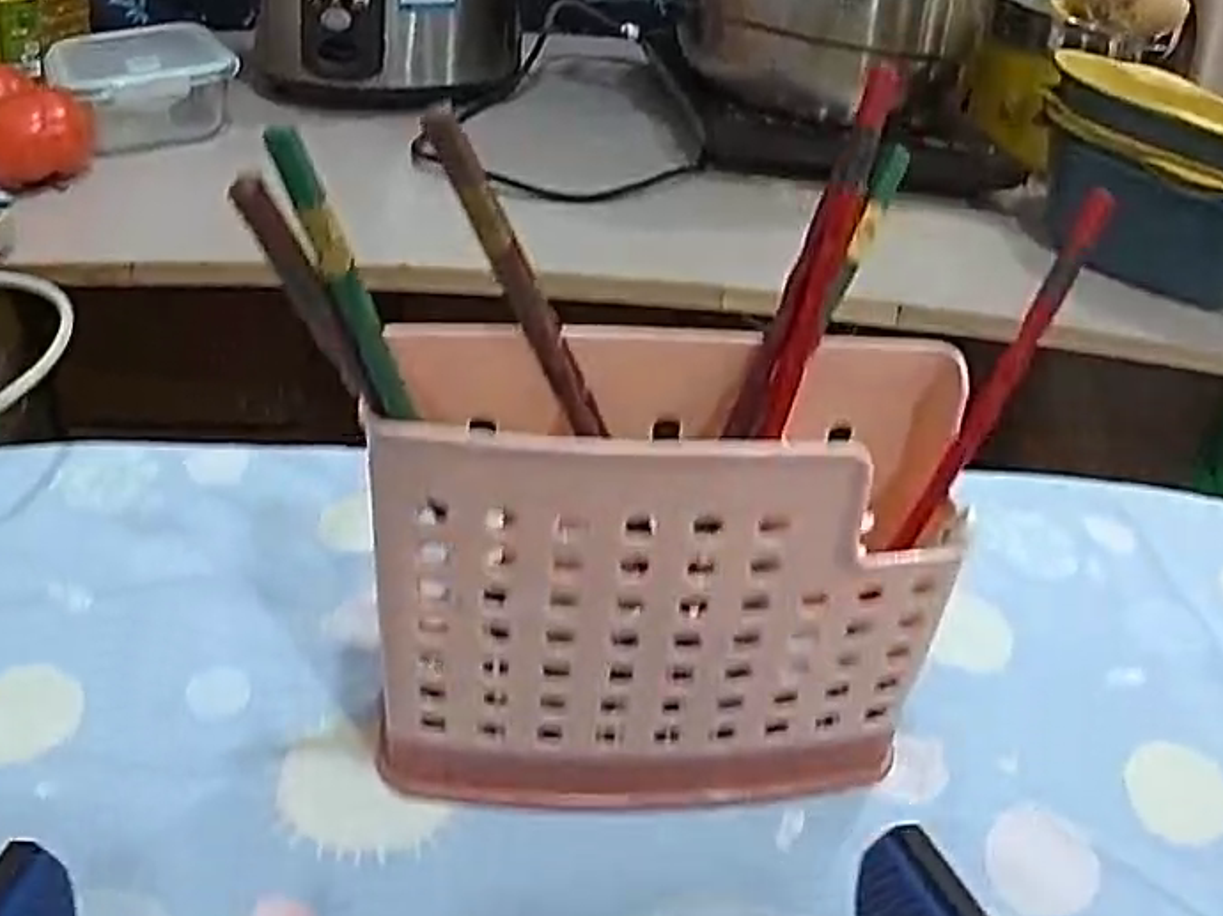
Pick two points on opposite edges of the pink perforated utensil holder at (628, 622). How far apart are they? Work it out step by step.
Actual span ~ 15.7 cm
Opposite edges: (665, 805), (670, 332)
Apparent span = sqrt((670 - 665)**2 + (805 - 332)**2) = 473 px
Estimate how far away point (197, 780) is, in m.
0.366
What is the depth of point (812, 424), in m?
0.342
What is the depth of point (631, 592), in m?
0.307
